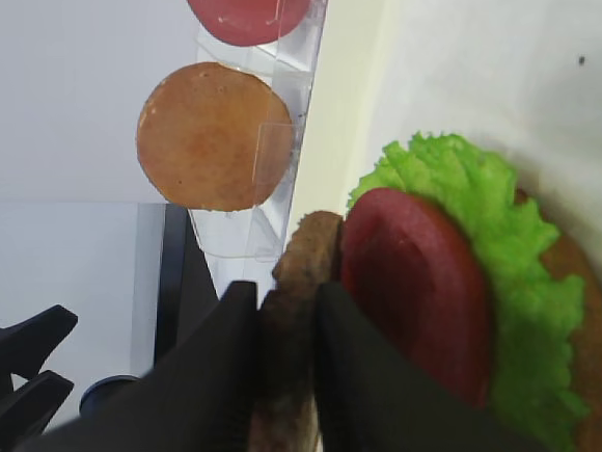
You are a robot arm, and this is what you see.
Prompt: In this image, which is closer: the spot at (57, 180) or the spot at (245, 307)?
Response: spot at (245, 307)

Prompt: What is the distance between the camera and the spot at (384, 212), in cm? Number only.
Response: 16.4

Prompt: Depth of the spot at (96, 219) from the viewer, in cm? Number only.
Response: 117.2

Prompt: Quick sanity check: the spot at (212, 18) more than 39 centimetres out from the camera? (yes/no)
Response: no

